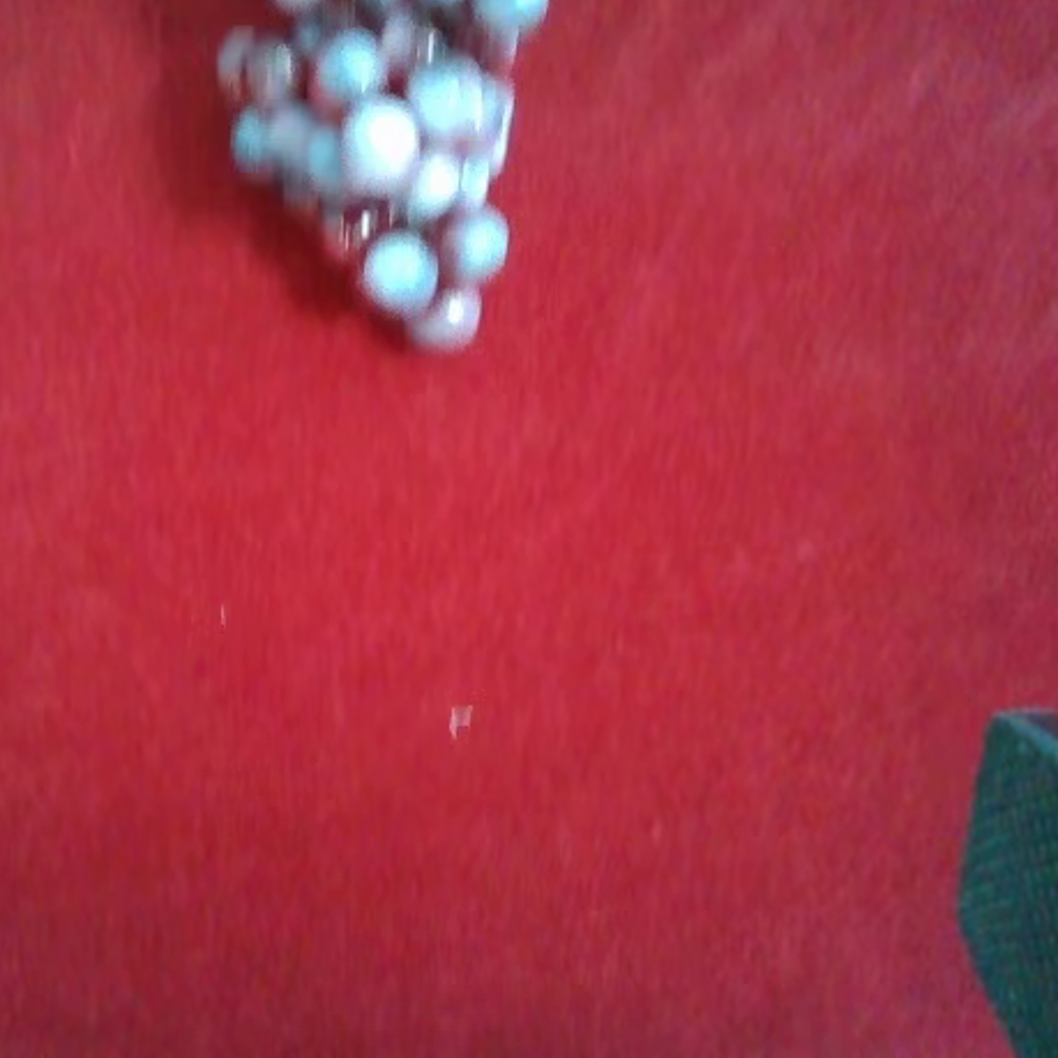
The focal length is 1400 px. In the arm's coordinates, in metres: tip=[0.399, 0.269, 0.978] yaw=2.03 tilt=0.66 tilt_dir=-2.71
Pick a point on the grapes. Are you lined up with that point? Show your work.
Grapes: pixel (386, 125)
Going straight down, the gripper lands at: (349, 857)
Offset right in the picture ~ 0.011 m
Offset up in the picture ~ 0.154 m
Picture right, in the arm's axes = (cos(yaw), sin(yaw)) = (cos(2.03), sin(2.03)) = (-0.443, 0.896)
Picture up, in the arm's axes = (-sin(yaw), cos(yaw)) = (-0.896, -0.443)
Move = offset right * picture right + offset up * picture up = 0.011 * (-0.443, 0.896) + 0.154 * (-0.896, -0.443) = (-0.143, -0.058) m
Target = tip + move = (0.399, 0.269) + (-0.143, -0.058) = (0.256, 0.211) m
Distance to move = sqrt((-0.143)**2 + (-0.058)**2) = 0.154 m
Lined up (within 0.02 m)? 0.154 >= 0.02, so no
